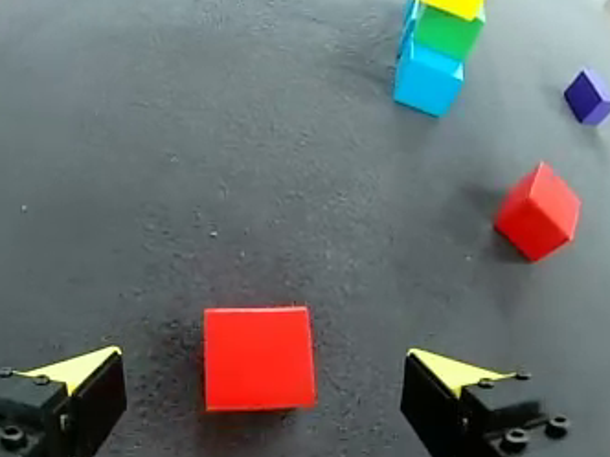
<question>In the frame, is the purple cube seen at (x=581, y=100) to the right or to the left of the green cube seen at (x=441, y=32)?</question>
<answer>right</answer>
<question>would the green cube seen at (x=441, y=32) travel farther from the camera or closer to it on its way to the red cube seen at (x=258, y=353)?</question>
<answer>closer</answer>
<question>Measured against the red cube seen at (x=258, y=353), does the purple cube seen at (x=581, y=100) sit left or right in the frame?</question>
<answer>right</answer>
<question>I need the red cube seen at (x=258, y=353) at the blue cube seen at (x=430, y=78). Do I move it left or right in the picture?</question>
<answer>right</answer>
